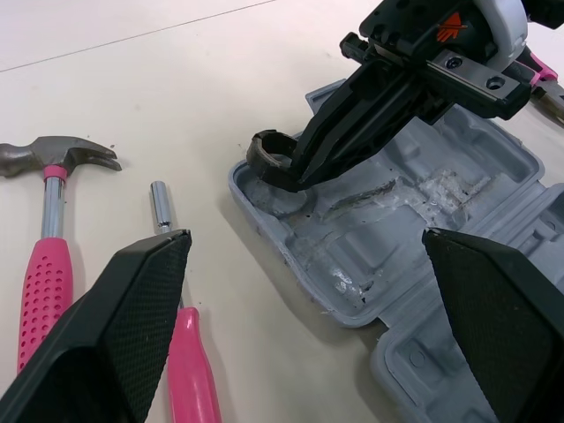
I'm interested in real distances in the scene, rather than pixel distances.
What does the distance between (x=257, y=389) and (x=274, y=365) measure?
0.049 feet

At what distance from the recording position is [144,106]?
284mm

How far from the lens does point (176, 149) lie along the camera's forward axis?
26.1cm

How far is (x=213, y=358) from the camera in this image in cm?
18.4

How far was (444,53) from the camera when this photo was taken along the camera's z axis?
5.90 inches

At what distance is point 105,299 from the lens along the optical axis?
0.062 metres

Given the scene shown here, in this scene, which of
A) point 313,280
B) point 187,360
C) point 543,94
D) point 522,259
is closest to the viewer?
point 522,259

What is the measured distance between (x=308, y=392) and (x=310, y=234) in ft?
0.290

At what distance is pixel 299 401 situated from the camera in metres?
0.177

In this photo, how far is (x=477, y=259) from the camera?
0.076m

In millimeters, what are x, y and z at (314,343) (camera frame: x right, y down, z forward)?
(18, 73, 193)

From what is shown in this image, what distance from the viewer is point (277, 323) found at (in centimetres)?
19.7

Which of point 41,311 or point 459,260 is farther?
point 41,311

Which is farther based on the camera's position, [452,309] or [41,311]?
[41,311]

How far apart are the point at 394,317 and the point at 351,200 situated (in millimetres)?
81

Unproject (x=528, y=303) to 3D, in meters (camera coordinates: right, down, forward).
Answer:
(0.044, 0.016, 0.061)

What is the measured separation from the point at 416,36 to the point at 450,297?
0.113 meters

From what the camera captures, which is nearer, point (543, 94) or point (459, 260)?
point (459, 260)

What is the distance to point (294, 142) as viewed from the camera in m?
0.216

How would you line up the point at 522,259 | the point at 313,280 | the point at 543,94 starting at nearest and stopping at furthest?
the point at 522,259, the point at 313,280, the point at 543,94

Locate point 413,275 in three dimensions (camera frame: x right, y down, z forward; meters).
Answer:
(0.074, 0.036, 0.195)

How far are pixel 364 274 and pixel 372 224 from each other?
0.035 m

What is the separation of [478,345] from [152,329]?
7.1 cm
